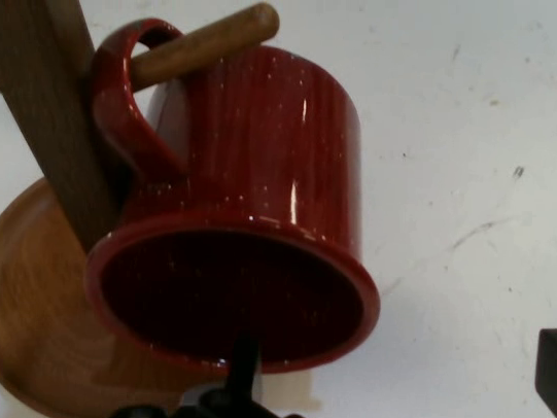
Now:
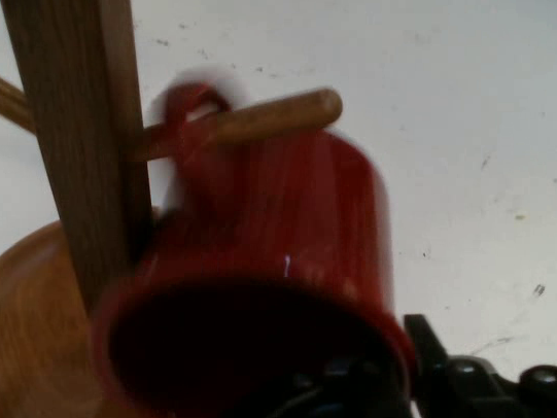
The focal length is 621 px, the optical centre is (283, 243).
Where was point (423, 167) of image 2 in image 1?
[395, 68]
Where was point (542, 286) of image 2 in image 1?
[521, 168]
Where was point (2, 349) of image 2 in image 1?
[17, 302]
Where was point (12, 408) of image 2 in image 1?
[36, 352]
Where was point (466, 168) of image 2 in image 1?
[438, 63]
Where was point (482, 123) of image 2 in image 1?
[449, 14]
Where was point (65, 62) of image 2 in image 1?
[9, 17]
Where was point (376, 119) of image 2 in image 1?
[343, 27]
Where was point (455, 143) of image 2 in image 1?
[424, 39]
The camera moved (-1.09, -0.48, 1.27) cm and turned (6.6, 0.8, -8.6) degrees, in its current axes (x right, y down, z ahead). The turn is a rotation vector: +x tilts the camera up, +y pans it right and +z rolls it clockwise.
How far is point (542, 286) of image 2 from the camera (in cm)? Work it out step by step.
Same point in image 1: (521, 168)
Lens distortion: small
Without the rotation = (521, 168) rotated by (-6.6, -0.8, 8.6) degrees = (513, 275)
Shift in x = 513 - 542 = -29 px
Pixels from centre = 513 - 283 = 230 px
Depth = (focal length * move right - pixels from centre * move ahead) / shift = (621 * (-1.09) - 230 * 1.27) / (-29) = (-676.89 - 292.1) / (-29) = -968.99 / (-29) = 33.4 cm
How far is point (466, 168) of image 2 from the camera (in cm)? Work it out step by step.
Same point in image 1: (438, 63)
Lens distortion: small
Without the rotation = (438, 63) rotated by (-6.6, -0.8, 8.6) degrees = (444, 162)
Shift in x = 444 - 466 = -22 px
Pixels from centre = 444 - 283 = 161 px
Depth = (focal length * move right - pixels from centre * move ahead) / shift = (621 * (-1.09) - 161 * 1.27) / (-22) = (-676.89 - 204.47) / (-22) = -881.36 / (-22) = 40.1 cm
